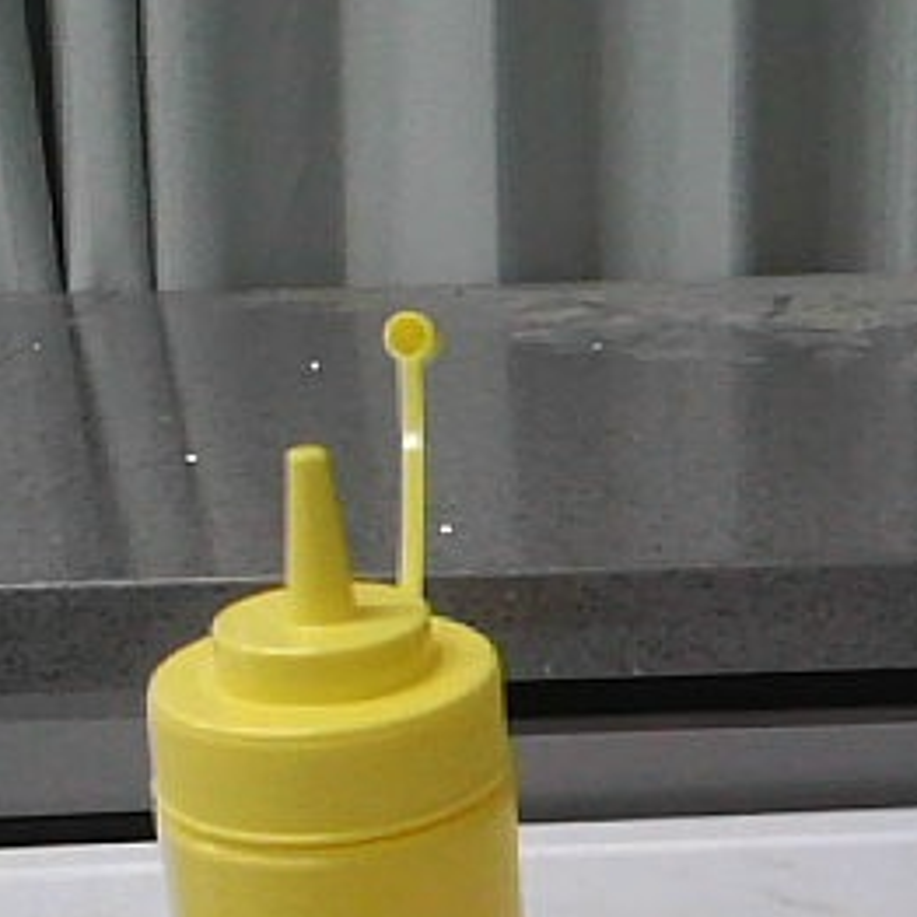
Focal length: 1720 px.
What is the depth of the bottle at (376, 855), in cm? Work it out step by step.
Physical span: about 6.0 cm
Endpoints: (172, 882), (516, 837)
Span in the image = sqrt((516 - 172)^2 + (882 - 837)^2) = 347 px
Depth = focal length * physical span / span in the image = 1720 * 6.0 / 347 = 29.7 cm
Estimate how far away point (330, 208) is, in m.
1.191
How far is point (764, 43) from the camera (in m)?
1.120
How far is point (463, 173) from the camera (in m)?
1.144
